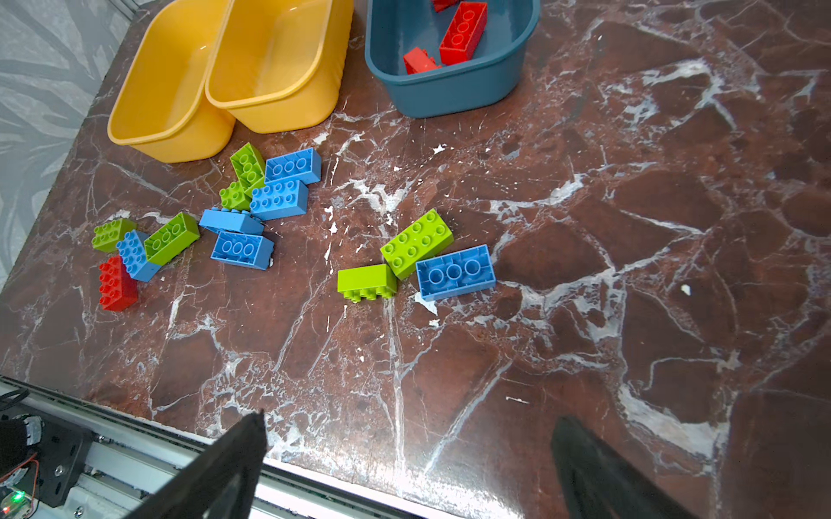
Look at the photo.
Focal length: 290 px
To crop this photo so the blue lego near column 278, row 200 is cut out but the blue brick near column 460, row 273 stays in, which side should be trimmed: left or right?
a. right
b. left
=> b.
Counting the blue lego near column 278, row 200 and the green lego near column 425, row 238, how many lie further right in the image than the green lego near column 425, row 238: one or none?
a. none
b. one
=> a.
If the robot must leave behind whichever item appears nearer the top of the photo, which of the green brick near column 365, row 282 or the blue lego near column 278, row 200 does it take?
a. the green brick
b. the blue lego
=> a.
